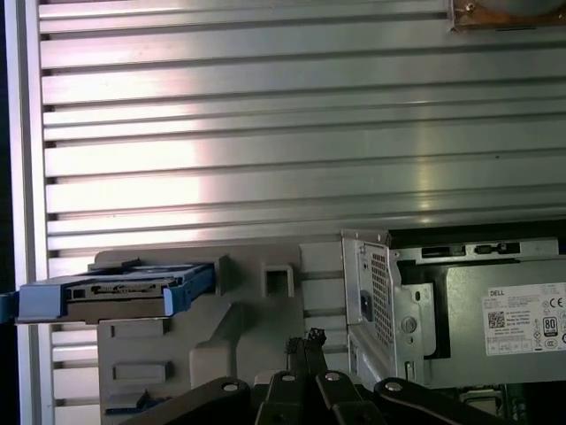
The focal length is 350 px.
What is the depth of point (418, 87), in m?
0.380
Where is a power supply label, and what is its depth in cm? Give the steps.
Position in the image: (523, 316)
Opposite edges: (523, 286), (528, 352)
Size in pixels = √((528 − 523)² + (352 − 286)²) = 66 px
True size ≈ 4.1 cm
Depth = focal length × true size / size in pixels = 350 × 4.1 / 66 = 21.7 cm
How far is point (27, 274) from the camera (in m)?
0.373
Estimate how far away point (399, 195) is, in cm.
37.7
